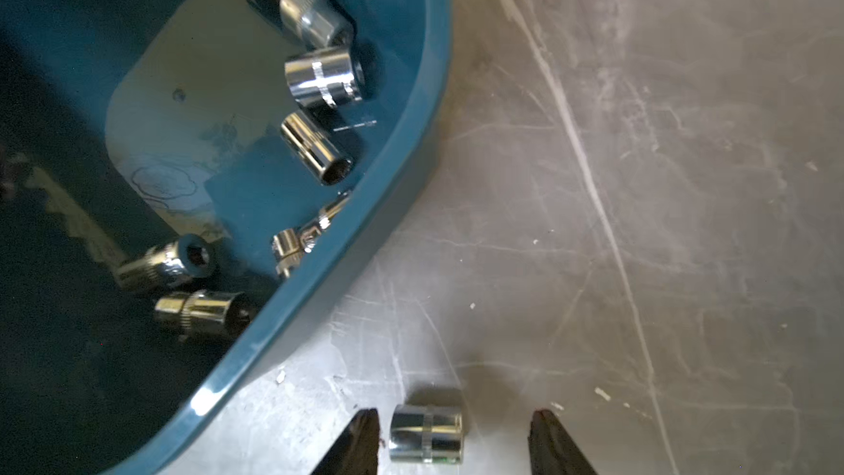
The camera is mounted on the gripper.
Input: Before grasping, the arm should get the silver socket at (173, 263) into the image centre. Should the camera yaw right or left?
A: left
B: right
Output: A
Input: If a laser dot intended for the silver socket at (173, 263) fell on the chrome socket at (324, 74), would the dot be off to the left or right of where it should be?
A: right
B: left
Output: A
